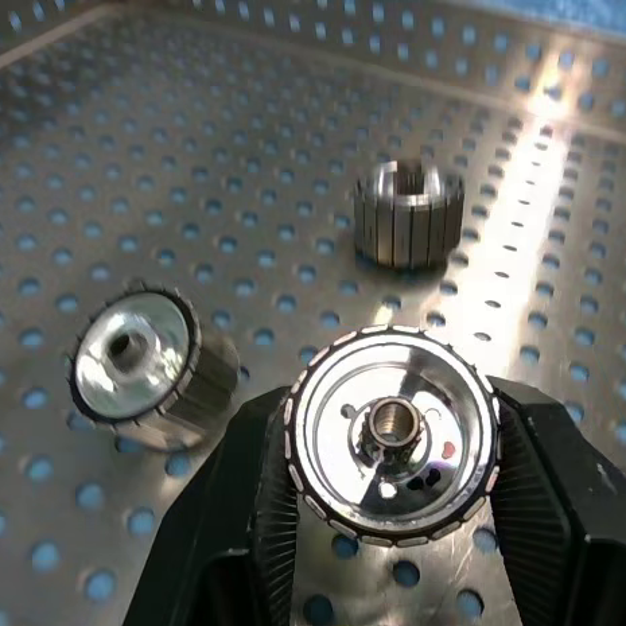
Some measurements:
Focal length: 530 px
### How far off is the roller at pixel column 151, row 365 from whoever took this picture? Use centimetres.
12.8cm

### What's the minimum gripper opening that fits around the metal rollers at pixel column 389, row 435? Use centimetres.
3.6cm

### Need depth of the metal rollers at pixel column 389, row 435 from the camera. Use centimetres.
9.5cm

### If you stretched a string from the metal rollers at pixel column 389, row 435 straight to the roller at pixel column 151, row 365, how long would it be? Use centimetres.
6.4cm

